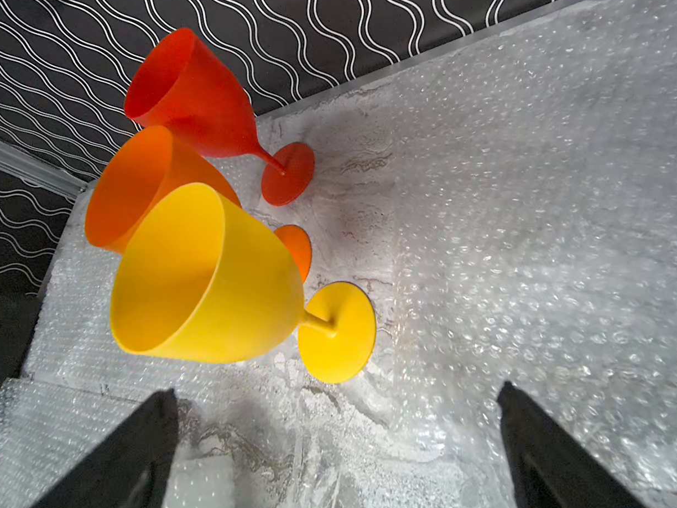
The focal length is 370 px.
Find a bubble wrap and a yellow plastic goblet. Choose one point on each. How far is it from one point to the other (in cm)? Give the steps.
Bubble wrap: at (598, 201), depth ~ 24.7 cm
Yellow plastic goblet: at (186, 244), depth ~ 22.8 cm
Difference in the image plane ~ 26.7 cm
Depth difference = 24.7 - 22.8 = 1.9 cm
Total distance = sqrt(difference in the image plane**2 + depth difference**2) = sqrt(26.7**2 + 1.9**2) = 26.8 cm
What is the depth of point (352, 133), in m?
0.394
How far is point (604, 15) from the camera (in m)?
0.298
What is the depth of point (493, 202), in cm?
28.4
